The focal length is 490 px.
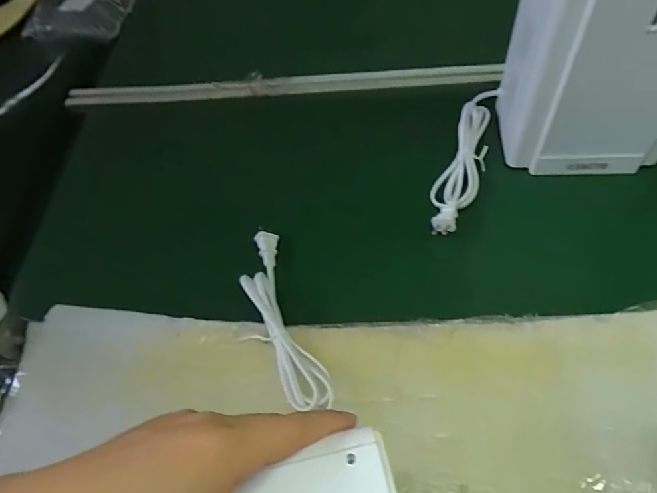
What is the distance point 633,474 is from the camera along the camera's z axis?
40.8cm

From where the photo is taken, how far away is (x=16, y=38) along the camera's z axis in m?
0.88

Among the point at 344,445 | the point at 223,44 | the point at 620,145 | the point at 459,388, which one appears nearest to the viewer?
the point at 344,445

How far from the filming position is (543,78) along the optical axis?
541 millimetres

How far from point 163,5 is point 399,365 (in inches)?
34.08

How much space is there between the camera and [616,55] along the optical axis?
1.644ft

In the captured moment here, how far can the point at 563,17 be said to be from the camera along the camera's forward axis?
0.49 meters

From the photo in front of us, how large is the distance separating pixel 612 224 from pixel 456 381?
18.22 inches

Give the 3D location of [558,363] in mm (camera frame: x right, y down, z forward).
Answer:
(223, 113, 465)

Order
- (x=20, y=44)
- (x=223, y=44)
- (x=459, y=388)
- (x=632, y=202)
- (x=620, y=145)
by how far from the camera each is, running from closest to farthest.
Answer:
(x=459, y=388)
(x=620, y=145)
(x=632, y=202)
(x=20, y=44)
(x=223, y=44)

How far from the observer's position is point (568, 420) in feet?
1.43

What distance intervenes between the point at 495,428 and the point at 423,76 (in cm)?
67.5

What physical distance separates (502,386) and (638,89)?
357mm

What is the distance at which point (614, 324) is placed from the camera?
19.15 inches

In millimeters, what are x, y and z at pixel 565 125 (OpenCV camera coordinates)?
(282, -143, 580)

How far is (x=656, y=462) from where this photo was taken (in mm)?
410

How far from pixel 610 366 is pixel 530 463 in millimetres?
125

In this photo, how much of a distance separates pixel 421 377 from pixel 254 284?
202 mm

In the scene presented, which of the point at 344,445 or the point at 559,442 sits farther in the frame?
the point at 559,442

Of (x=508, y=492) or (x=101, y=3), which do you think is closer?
(x=508, y=492)

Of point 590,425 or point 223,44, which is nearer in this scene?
point 590,425

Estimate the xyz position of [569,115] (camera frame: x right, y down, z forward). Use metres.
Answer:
(0.280, -0.151, 0.568)

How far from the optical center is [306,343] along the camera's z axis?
48.8cm
